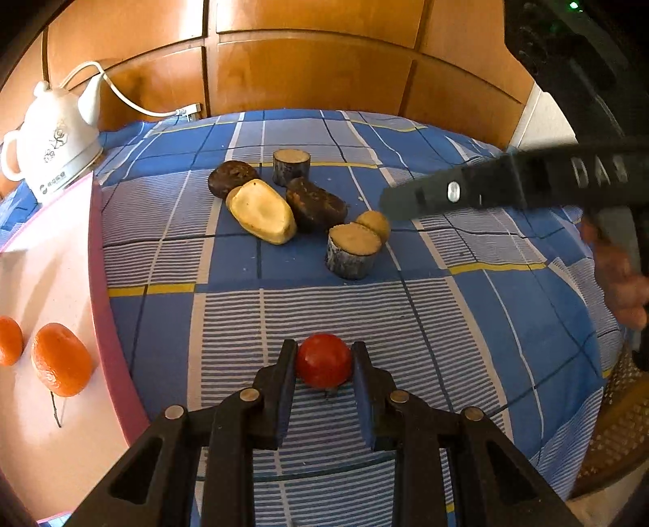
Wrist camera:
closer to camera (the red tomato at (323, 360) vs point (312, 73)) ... the red tomato at (323, 360)
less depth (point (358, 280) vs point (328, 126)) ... point (358, 280)
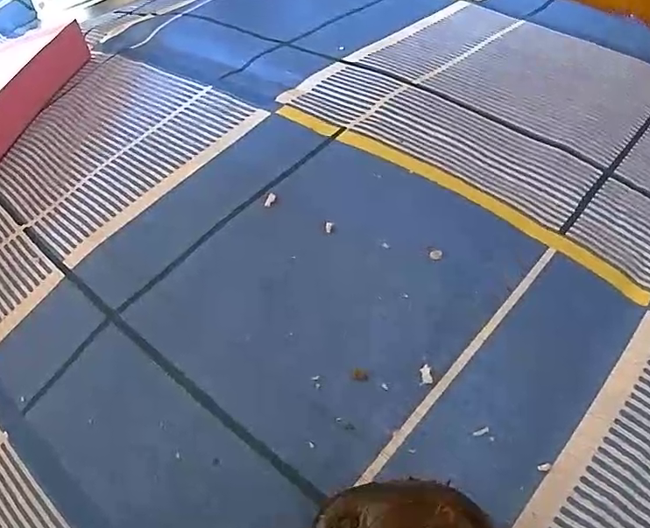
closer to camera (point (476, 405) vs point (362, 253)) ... point (476, 405)
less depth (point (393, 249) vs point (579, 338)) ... point (579, 338)
